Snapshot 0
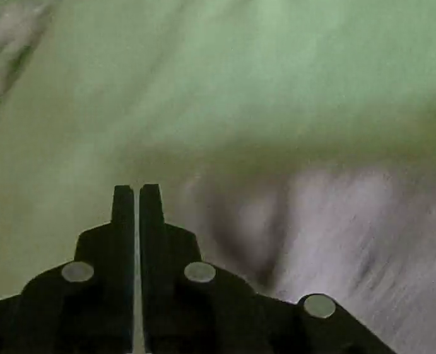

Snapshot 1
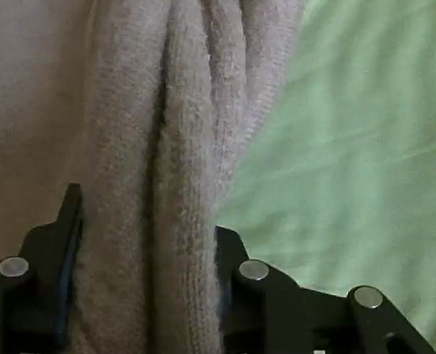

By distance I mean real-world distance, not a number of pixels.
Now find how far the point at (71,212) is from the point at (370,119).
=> ~14.6 cm
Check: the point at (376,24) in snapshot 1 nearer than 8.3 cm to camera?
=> no
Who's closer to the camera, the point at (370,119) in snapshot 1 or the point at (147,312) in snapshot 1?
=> the point at (147,312) in snapshot 1
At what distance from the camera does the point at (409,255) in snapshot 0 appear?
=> ~13.9 cm
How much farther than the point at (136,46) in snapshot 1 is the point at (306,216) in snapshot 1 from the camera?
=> ~9.8 cm
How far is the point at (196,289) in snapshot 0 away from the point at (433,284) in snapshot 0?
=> ~11.1 cm
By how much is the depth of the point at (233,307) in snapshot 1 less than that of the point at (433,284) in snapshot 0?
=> 5.2 cm
